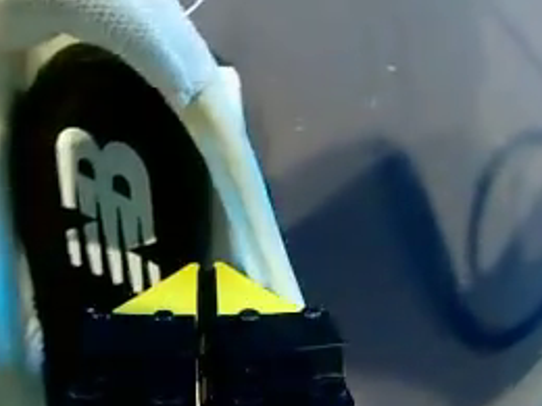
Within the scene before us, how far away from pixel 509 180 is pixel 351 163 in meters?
0.093

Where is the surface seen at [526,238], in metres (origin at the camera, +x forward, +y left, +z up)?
(0.214, -0.140, -0.027)

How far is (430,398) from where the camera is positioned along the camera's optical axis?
21.1 centimetres

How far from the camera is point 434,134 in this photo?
0.196m

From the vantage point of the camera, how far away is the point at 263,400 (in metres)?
0.070

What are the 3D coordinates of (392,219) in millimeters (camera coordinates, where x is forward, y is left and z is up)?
(195, -55, -9)

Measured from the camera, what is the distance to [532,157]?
21.1 centimetres

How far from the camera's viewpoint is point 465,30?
19.6cm

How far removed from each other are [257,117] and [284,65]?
2.5cm

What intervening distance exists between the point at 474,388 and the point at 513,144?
13.5cm

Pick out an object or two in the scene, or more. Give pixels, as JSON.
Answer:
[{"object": "insole", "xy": [94, 190]}]

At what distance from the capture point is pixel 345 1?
182 millimetres

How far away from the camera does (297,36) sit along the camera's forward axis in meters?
0.180

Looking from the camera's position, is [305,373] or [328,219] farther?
[328,219]

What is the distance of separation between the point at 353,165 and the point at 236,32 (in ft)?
0.250

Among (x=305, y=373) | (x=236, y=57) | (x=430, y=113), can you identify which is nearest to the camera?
(x=305, y=373)

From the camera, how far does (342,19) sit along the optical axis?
0.183m
